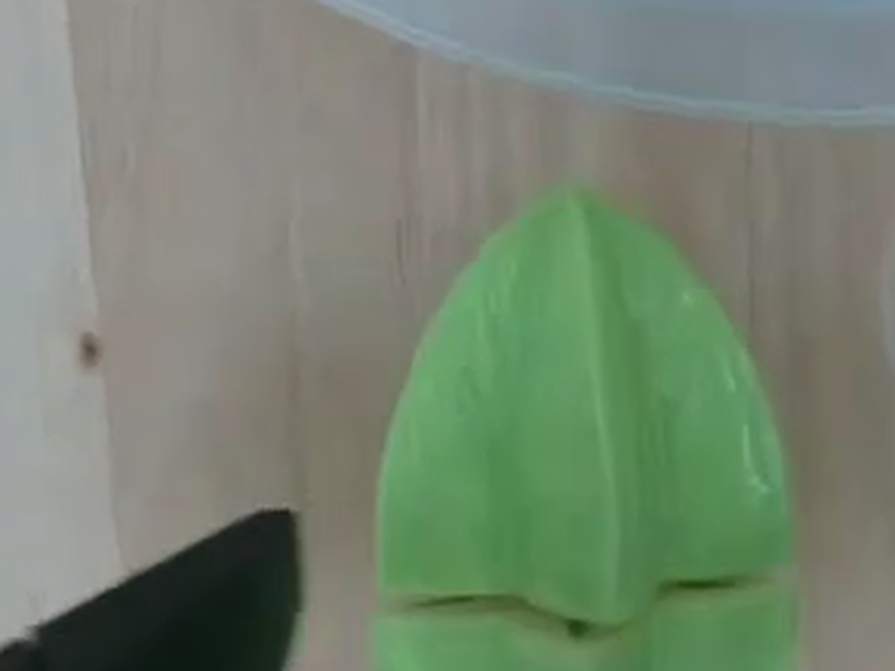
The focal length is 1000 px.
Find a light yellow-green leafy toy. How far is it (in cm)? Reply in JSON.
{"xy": [585, 521], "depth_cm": 10.8}
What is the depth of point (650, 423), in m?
0.111
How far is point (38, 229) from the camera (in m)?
0.140
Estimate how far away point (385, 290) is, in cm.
14.2
